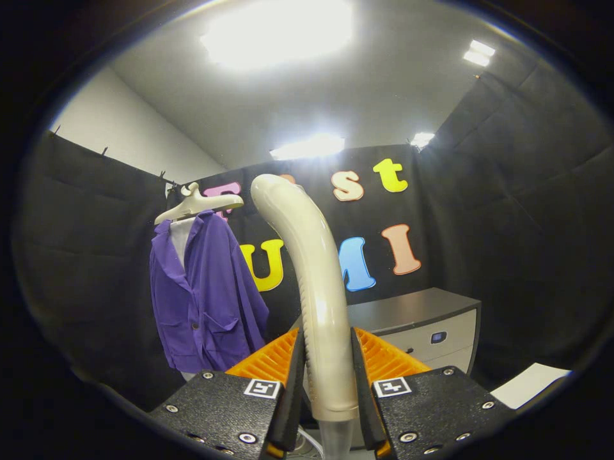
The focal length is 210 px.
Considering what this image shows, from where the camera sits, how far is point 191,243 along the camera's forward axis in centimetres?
55.8

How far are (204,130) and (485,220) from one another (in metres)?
3.25

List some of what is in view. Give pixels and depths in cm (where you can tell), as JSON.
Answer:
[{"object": "cream steamer handle", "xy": [320, 300], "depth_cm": 12.1}, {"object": "hanger", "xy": [195, 203]}]

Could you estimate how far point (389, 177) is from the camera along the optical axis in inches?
46.11

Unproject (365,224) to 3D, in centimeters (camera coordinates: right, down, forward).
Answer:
(31.2, -3.5, 109.1)

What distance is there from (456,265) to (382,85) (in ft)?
8.08

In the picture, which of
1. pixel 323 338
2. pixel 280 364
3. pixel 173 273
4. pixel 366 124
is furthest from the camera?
pixel 366 124

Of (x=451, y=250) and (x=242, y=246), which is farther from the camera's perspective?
(x=242, y=246)

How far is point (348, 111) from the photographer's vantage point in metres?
2.42

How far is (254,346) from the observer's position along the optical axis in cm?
46.7

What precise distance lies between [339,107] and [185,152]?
220.2 cm

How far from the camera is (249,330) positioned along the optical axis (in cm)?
48.6

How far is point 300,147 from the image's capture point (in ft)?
10.44

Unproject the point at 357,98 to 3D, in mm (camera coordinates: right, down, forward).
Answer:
(585, -1957, 2124)

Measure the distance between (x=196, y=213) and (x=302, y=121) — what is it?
2.64 m

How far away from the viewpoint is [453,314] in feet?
1.12

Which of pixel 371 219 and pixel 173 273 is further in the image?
pixel 371 219

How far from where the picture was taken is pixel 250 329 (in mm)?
486
